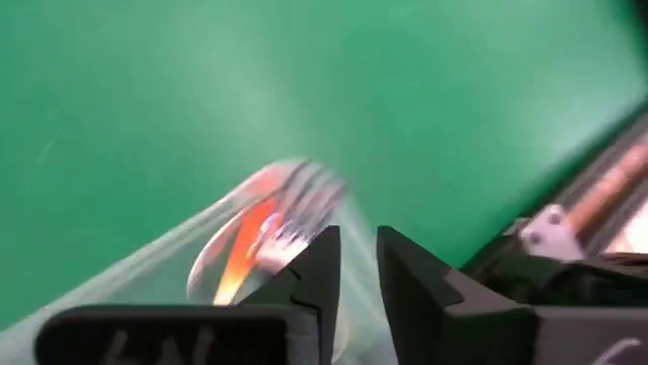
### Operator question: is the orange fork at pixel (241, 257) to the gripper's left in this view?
yep

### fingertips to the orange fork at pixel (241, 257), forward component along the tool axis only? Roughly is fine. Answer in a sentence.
Counting only the direction the gripper points, the orange fork at pixel (241, 257) is ahead of the jaw tips by 0.07m.

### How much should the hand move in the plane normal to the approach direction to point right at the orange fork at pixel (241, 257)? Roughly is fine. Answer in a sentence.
To line the gripper up with the orange fork at pixel (241, 257) in its own frame, it should move 0.06m left and 0.05m down.

